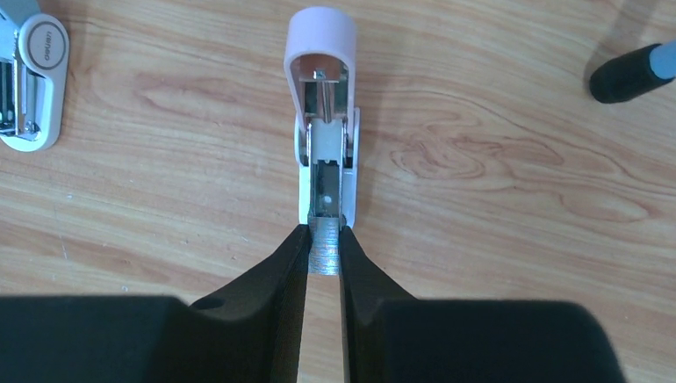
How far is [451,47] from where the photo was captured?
17.2 cm

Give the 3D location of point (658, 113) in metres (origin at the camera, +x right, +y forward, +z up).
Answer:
(0.150, 0.174, 0.036)

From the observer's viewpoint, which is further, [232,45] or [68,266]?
[68,266]

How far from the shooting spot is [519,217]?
7.39 inches

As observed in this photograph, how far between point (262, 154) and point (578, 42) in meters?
0.16

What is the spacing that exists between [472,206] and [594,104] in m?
0.07

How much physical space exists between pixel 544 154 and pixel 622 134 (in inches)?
1.45

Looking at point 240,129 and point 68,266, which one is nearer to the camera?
point 240,129

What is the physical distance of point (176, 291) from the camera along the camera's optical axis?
206mm

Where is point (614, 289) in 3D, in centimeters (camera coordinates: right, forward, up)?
(14.3, 19.4, -5.0)

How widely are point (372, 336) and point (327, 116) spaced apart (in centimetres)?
12.3

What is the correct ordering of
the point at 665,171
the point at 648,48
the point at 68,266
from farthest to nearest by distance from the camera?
the point at 68,266 → the point at 665,171 → the point at 648,48

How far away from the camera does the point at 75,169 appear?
0.633 feet

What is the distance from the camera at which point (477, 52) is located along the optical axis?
0.17 meters

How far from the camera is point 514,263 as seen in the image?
19.3 cm

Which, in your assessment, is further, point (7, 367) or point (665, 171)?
point (665, 171)

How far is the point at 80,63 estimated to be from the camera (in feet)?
0.59

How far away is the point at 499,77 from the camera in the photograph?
0.17 meters

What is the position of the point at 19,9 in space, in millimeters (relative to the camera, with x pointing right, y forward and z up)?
(-130, 151, 74)

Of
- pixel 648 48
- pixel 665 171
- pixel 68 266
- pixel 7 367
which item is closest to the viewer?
pixel 7 367

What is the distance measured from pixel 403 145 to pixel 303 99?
6.3 cm

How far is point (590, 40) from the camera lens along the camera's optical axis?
0.17 m

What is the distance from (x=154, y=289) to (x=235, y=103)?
111 mm
